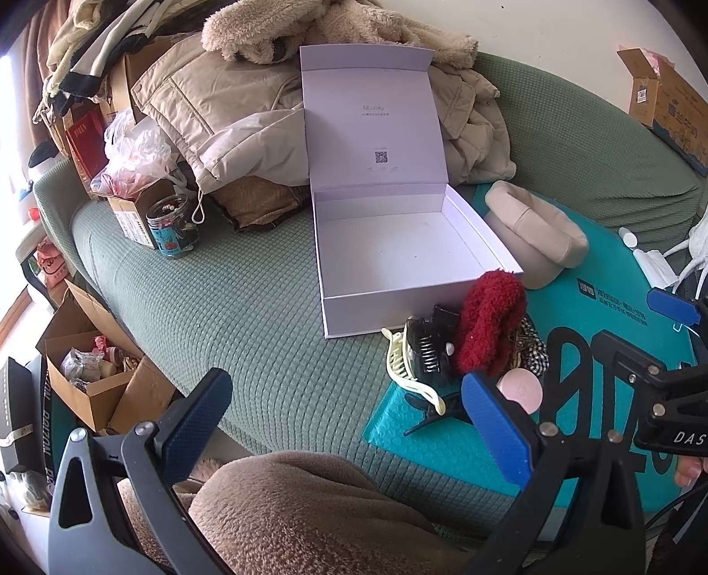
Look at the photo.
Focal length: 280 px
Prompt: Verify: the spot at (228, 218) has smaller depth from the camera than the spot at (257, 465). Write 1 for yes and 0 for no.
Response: 0

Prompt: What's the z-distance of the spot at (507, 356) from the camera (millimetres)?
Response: 221 mm

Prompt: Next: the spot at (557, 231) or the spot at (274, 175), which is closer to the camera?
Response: the spot at (557, 231)

